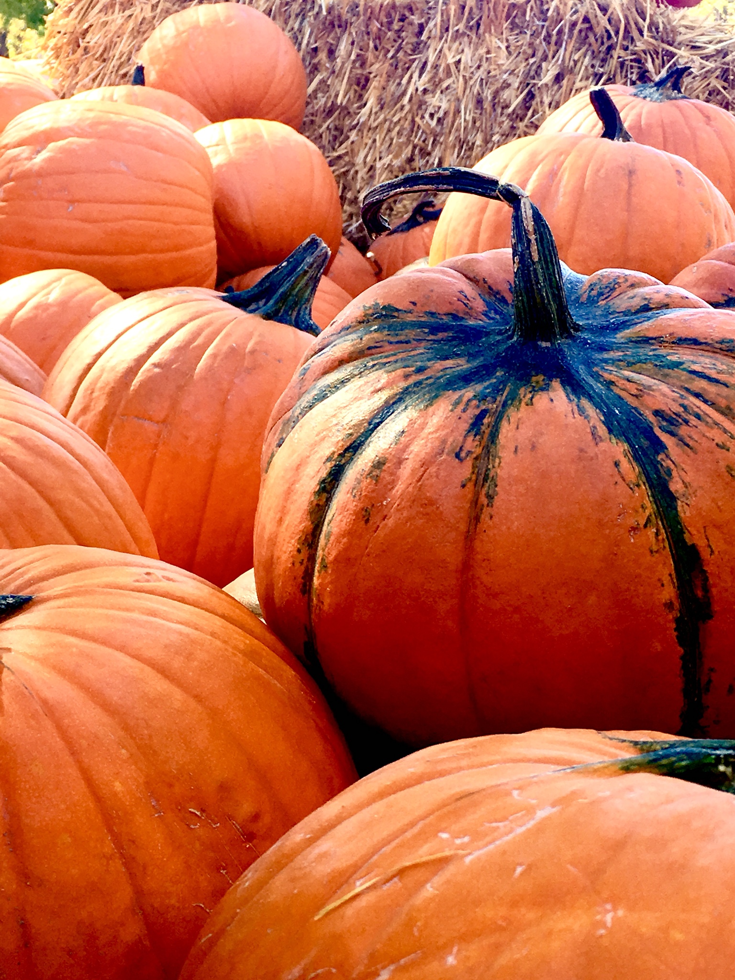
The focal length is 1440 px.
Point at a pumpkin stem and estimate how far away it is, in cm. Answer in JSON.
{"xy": [524, 243], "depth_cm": 85.5}
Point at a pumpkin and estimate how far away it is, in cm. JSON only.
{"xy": [191, 404], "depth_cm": 118.1}
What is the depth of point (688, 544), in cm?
78.9
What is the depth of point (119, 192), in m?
1.543
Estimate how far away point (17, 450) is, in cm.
92.2
